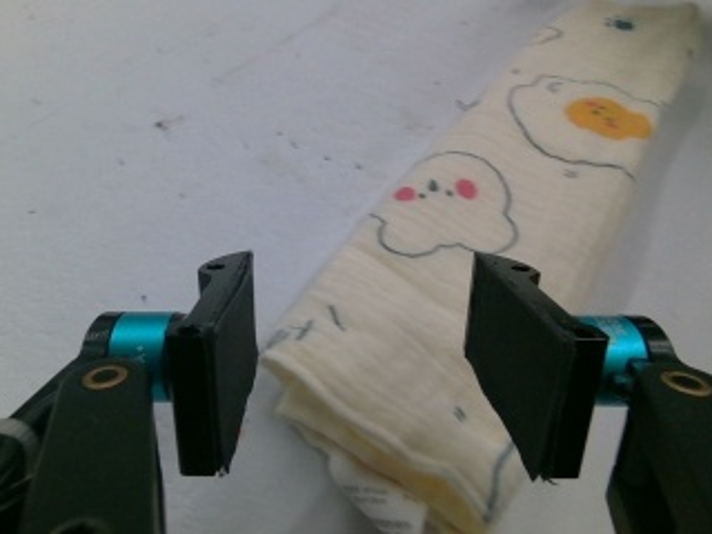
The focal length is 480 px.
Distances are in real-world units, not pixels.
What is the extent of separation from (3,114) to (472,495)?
23.1 cm

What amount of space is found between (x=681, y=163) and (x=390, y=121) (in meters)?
0.144

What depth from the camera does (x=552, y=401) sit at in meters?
0.074

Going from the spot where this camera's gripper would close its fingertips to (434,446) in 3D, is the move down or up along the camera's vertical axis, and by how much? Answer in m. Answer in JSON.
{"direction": "down", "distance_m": 0.039}

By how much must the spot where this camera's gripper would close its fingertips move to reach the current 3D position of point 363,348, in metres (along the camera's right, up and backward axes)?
(0.002, -0.016, -0.026)

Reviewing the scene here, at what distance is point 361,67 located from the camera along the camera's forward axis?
0.832 feet

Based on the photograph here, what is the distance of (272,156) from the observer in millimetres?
206

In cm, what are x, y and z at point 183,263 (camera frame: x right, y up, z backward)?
(-6.2, 0.1, -16.8)

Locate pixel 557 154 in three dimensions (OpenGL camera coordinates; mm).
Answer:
(80, 45, -199)

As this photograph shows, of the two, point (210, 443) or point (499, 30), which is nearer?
point (210, 443)

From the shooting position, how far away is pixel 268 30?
261 millimetres

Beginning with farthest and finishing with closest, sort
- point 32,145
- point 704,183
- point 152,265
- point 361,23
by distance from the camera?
point 361,23 → point 704,183 → point 32,145 → point 152,265

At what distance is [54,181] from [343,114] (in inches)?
5.06

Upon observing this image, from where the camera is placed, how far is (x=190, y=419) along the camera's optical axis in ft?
0.236

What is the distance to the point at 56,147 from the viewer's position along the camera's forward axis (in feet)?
0.619

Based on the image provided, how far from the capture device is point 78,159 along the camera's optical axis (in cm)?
18.8

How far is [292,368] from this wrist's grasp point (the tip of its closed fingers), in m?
0.033

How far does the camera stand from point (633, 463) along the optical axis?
7.1 cm

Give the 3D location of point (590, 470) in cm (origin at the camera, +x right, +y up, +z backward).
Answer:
(7.0, -6.1, -15.1)

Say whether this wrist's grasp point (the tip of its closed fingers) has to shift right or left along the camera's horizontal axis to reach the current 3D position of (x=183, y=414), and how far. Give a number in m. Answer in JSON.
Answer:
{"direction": "left", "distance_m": 0.026}

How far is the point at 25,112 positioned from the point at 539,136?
21.9 cm

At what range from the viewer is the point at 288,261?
176 millimetres

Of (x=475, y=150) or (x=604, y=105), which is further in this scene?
(x=604, y=105)

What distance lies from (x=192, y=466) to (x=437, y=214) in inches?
4.81

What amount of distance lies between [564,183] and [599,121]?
0.048 metres

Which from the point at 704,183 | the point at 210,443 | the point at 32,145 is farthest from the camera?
the point at 704,183

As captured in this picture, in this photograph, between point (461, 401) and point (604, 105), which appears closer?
point (461, 401)
